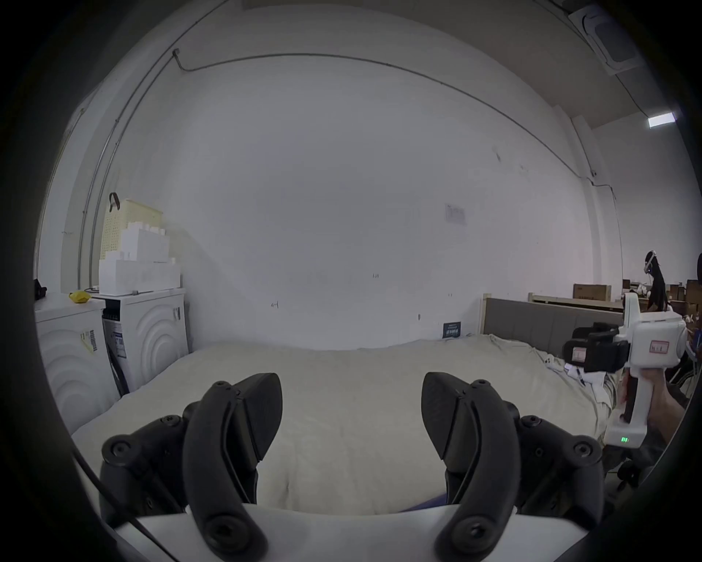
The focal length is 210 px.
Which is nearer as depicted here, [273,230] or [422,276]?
[273,230]

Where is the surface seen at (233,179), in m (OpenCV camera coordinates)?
(-0.811, -0.701, 1.162)

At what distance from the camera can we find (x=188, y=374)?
643mm

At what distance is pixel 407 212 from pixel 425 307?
70.2 centimetres

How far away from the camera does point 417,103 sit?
4.670ft

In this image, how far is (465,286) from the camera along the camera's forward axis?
151.2 cm

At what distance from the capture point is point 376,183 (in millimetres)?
1355

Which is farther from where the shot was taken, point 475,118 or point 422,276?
point 475,118

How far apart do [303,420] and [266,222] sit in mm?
1131

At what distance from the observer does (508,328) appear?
45.78 inches

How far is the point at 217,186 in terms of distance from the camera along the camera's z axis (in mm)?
1143

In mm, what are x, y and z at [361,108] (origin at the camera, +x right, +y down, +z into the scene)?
(81, -1421, 1314)

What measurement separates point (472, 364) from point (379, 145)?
1.591 metres

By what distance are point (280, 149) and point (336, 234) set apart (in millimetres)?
754

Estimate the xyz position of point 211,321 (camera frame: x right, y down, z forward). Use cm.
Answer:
(-93.0, 26.6, 116.2)

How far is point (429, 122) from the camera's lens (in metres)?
1.444

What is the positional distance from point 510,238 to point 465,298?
86.0 cm

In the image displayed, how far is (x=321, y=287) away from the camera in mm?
1297

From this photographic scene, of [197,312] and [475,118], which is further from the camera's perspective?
[475,118]

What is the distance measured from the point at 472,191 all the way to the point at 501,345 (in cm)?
130.1

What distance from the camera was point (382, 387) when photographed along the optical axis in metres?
0.761
